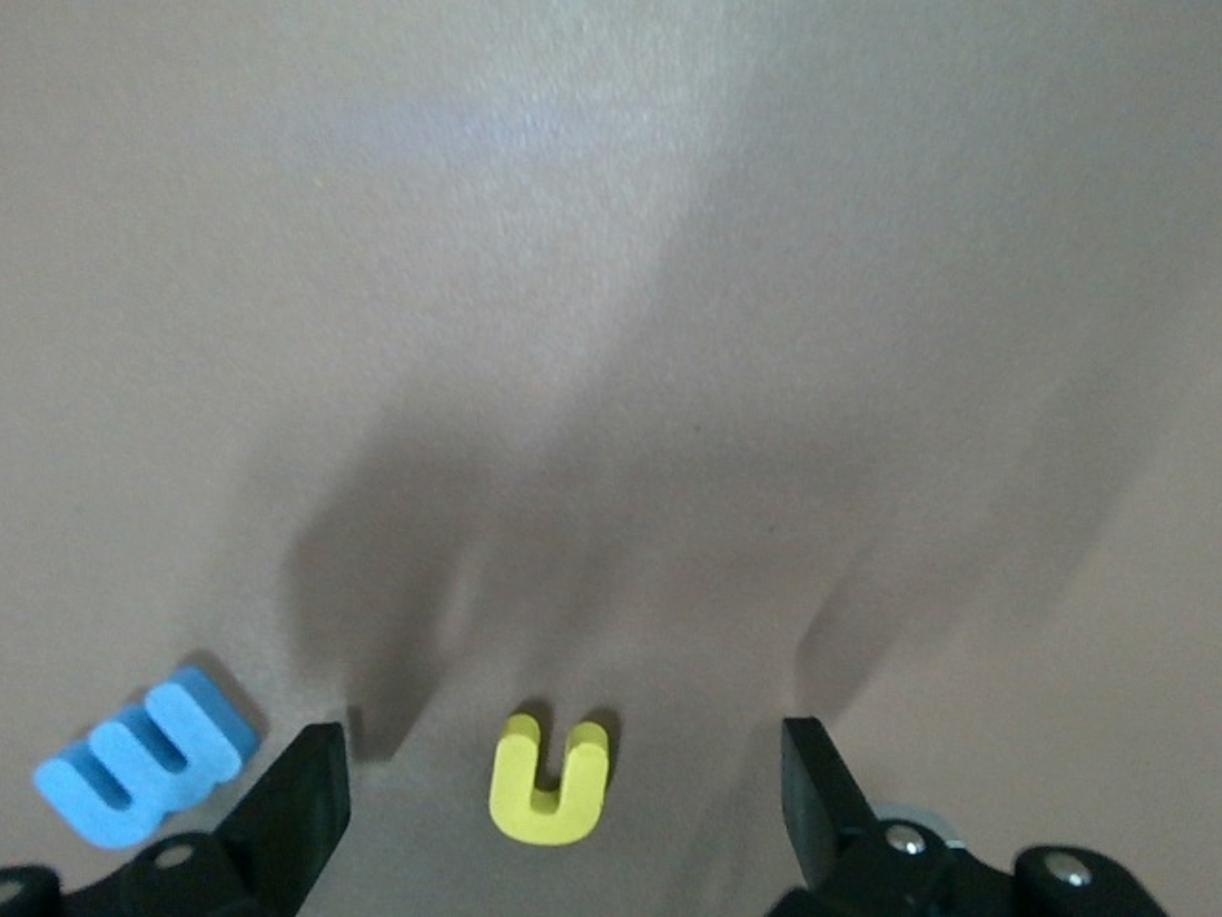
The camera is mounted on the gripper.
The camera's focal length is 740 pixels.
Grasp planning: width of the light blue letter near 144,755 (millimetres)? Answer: About 23 mm.
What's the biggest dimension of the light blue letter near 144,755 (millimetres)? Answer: 38 mm or so.
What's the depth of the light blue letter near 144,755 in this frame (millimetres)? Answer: Depth: 144 mm.
